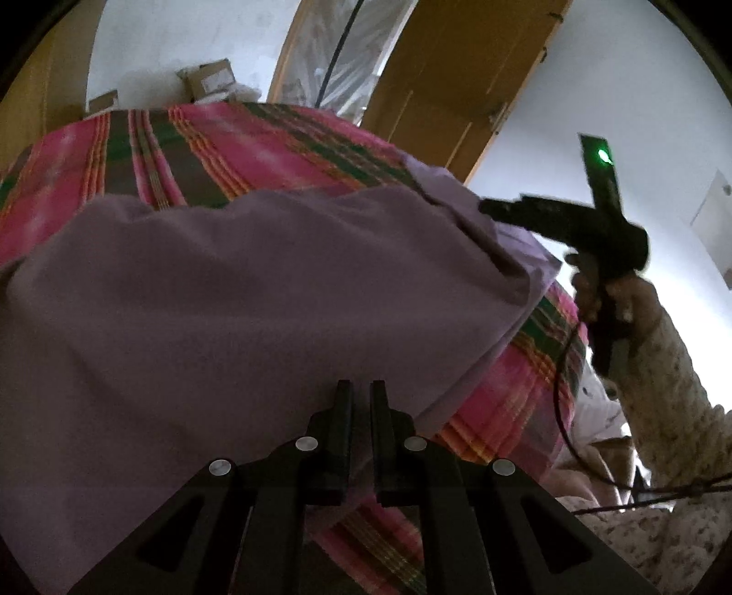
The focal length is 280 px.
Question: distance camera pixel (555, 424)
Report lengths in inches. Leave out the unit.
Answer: 6.9

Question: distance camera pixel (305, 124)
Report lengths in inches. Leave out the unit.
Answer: 16.6

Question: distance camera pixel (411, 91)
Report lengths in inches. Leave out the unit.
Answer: 51.5

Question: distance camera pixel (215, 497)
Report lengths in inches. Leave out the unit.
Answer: 2.0

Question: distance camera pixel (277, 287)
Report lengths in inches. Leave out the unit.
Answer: 5.4

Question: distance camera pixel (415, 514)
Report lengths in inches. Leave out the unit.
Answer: 4.3

